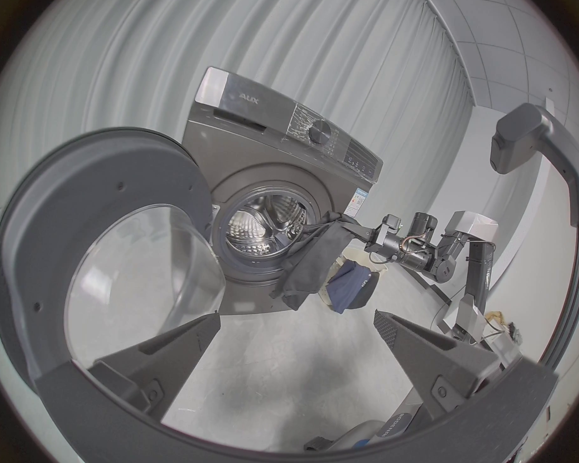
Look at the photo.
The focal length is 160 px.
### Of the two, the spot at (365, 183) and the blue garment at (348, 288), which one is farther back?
the blue garment at (348, 288)

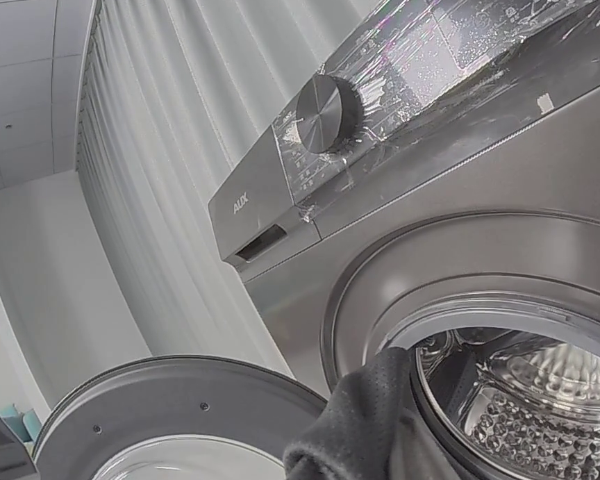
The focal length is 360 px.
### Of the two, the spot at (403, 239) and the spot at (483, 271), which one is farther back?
the spot at (403, 239)

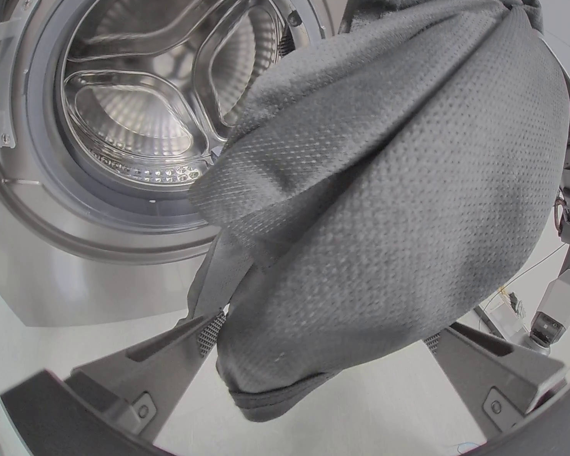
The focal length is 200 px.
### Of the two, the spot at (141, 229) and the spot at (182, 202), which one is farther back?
the spot at (182, 202)

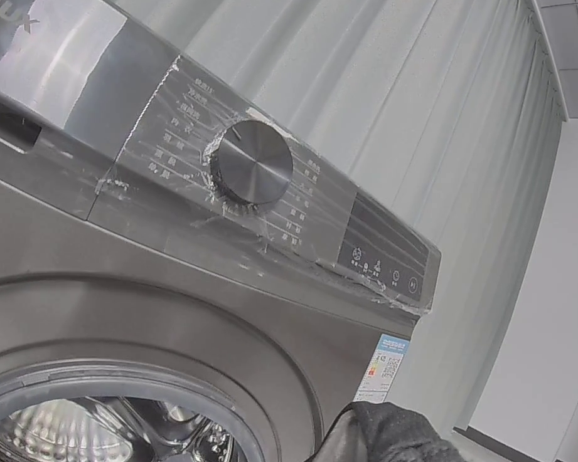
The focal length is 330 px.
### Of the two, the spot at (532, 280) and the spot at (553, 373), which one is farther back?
the spot at (532, 280)

